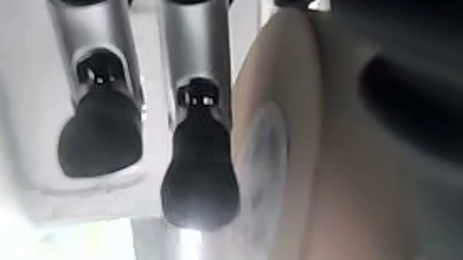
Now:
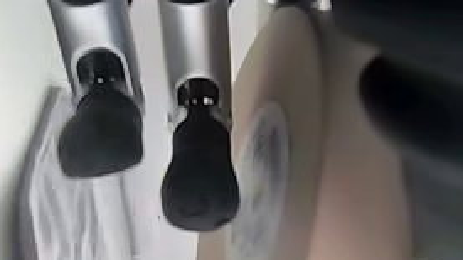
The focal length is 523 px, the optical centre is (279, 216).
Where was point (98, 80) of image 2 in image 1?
on the gripper
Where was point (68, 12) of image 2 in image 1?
on the gripper
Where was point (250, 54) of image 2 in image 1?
on the gripper
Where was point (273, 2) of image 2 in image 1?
on the gripper
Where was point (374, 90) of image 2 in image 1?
on the gripper
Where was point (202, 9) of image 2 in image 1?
on the gripper
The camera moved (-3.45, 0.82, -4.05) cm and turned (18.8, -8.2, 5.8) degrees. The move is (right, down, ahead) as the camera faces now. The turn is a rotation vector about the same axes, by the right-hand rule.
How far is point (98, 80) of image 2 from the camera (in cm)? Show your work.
In image 1: it moves with the camera, so can't triangulate
Estimated depth ≈ 11.3 cm
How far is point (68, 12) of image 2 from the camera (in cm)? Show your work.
In image 1: it moves with the camera, so can't triangulate
Estimated depth ≈ 10.6 cm
